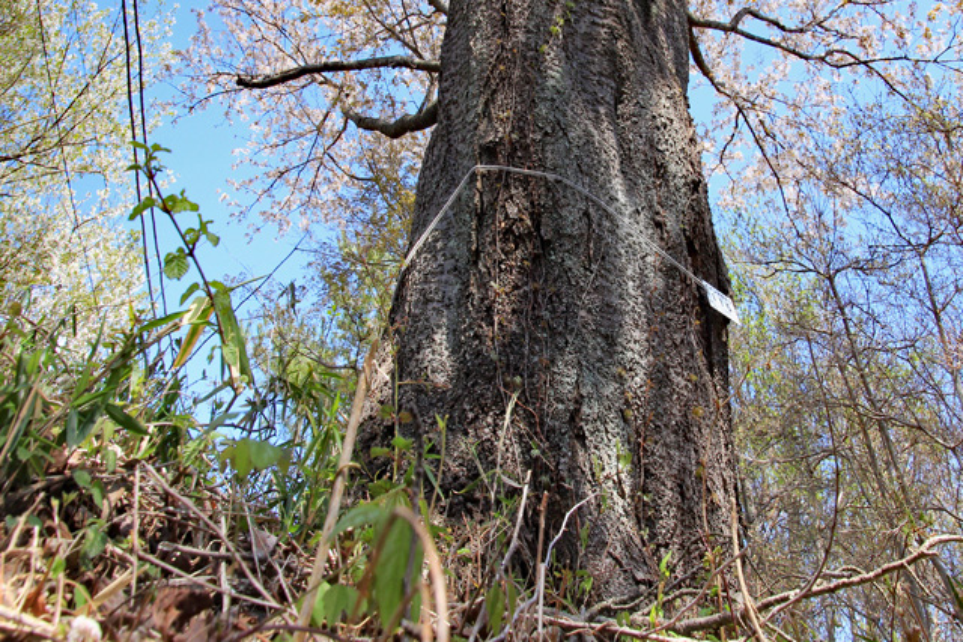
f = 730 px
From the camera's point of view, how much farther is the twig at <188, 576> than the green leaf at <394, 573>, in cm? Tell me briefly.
Around 26.6 centimeters, I think.

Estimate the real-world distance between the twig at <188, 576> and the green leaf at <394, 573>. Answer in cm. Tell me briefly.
41.6 centimeters or so.

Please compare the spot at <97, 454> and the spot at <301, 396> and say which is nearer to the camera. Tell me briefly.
Should be the spot at <97, 454>.

